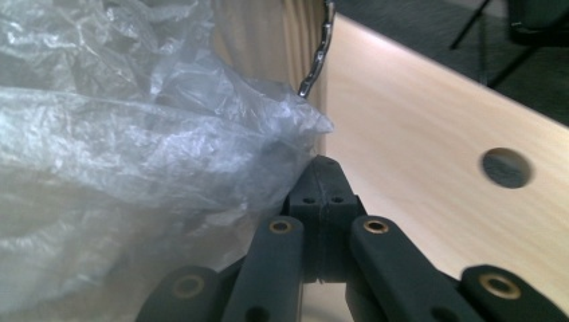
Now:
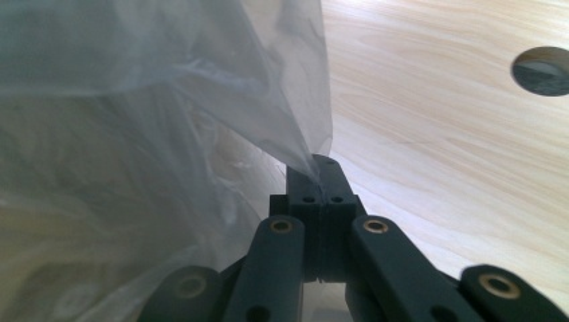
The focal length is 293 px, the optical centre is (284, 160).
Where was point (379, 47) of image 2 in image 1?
[386, 118]
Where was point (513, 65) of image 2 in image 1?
[482, 156]
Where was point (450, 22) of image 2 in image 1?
[444, 111]
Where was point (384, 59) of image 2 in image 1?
[388, 129]
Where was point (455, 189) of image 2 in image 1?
[420, 242]
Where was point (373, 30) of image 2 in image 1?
[385, 103]
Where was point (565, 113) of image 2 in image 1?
[509, 202]
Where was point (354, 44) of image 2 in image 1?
[368, 111]
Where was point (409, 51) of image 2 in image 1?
[409, 127]
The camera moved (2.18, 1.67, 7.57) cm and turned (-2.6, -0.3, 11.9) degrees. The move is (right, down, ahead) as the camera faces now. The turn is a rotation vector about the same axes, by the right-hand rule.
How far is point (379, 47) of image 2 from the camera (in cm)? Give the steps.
Match in image 1: (386, 118)
Lens distortion: small
With the camera's turn undone = (386, 118) rotated by (2.6, 0.3, -11.9) degrees = (376, 84)
Shift in y = 84 - 47 = 37 px
Pixels from centre = 84 - 160 = -76 px
Depth = (focal length * move down - pixels from centre * move ahead) / shift = (293 * 1.67 - (-76) * 7.57) / 37 = (489.31 - (-575.32)) / 37 = 1064.63 / 37 = 28.8 cm
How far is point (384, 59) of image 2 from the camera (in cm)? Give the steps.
Match in image 1: (388, 129)
Lens distortion: small
With the camera's turn undone = (388, 129) rotated by (2.6, 0.3, -11.9) degrees = (380, 94)
Shift in y = 94 - 59 = 35 px
Pixels from centre = 94 - 160 = -66 px
Depth = (focal length * move down - pixels from centre * move ahead) / shift = (293 * 1.67 - (-66) * 7.57) / 35 = (489.31 - (-499.62)) / 35 = 988.93 / 35 = 28.3 cm
